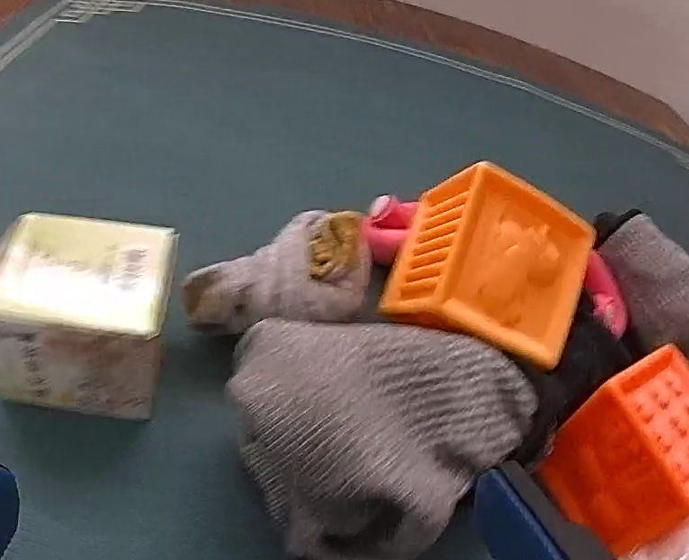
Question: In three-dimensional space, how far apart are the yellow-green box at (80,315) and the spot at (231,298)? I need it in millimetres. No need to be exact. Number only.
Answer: 54

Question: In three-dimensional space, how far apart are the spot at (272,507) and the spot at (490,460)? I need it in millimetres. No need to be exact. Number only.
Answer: 65

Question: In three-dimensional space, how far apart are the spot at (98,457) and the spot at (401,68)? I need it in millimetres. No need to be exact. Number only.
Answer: 410

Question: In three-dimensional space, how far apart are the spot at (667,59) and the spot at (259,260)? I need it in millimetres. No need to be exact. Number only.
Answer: 852

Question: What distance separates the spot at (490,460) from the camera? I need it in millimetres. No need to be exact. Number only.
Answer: 150

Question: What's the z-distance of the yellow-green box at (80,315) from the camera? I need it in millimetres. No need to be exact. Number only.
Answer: 137

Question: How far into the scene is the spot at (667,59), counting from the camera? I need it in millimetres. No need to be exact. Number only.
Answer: 735

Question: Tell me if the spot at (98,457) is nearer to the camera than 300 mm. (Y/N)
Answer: Y

